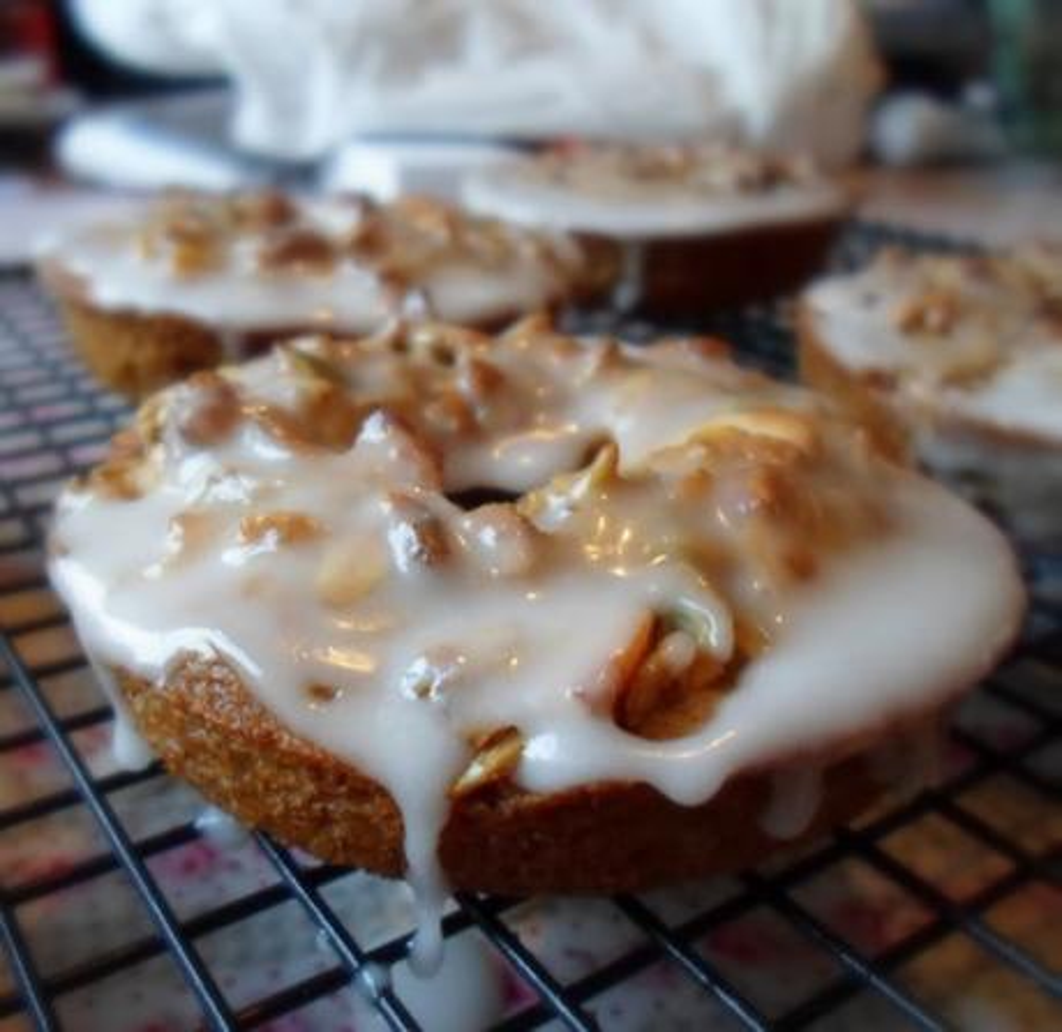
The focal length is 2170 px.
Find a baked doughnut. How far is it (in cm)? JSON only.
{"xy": [527, 606], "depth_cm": 18.2}
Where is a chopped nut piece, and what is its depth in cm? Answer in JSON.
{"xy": [765, 425], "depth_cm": 20.8}
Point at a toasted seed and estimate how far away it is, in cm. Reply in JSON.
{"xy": [278, 527], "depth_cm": 18.9}
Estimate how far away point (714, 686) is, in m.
0.181
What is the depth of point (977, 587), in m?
0.199
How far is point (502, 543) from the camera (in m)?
0.186
